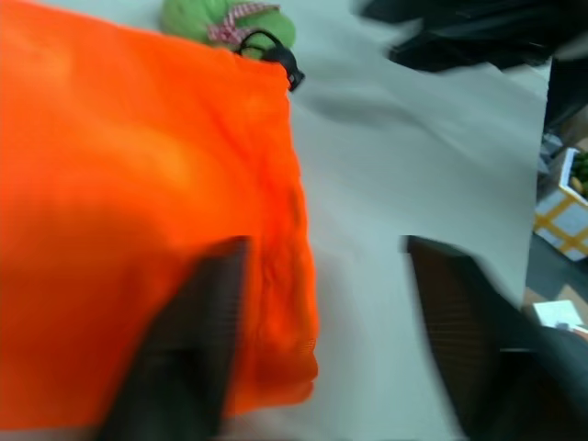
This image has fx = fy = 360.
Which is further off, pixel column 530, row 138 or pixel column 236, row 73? pixel column 530, row 138
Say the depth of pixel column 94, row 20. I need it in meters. 0.134
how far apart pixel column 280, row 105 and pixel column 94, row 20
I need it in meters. 0.076
